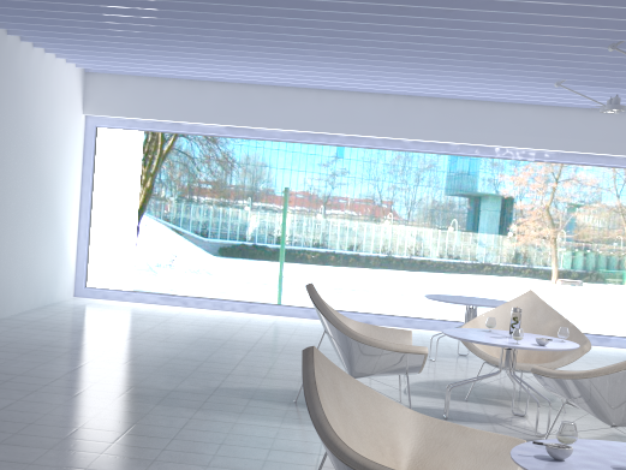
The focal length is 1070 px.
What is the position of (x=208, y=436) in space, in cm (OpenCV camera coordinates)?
(-54, 105, 548)

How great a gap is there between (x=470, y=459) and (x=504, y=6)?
3.39 meters

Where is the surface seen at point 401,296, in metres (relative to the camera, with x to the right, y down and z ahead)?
(1.09, 0.76, 13.18)

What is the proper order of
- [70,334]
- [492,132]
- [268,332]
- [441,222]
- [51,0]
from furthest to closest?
[441,222] > [492,132] > [268,332] > [70,334] > [51,0]

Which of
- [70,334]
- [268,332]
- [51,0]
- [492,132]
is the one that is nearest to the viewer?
[51,0]

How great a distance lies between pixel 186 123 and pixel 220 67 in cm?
140

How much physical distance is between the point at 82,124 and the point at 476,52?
505 centimetres

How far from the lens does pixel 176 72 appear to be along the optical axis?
36.4 feet

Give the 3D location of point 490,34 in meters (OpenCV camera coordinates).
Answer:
(1.21, -1.36, 7.45)

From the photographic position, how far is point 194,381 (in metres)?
7.07

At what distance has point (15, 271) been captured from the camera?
9676mm

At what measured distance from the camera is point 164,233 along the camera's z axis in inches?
525

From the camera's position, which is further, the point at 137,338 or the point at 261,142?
the point at 261,142

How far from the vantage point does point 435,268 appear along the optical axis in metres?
13.1

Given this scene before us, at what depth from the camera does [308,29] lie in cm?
786

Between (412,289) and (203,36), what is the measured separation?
216 inches

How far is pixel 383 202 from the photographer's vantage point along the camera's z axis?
1315cm

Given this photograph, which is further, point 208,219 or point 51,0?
point 208,219

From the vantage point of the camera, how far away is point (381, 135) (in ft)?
37.3

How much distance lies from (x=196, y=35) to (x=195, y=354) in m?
2.46

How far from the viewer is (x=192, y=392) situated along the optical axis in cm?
668

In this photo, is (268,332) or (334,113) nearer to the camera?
(268,332)

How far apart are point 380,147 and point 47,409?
6415mm
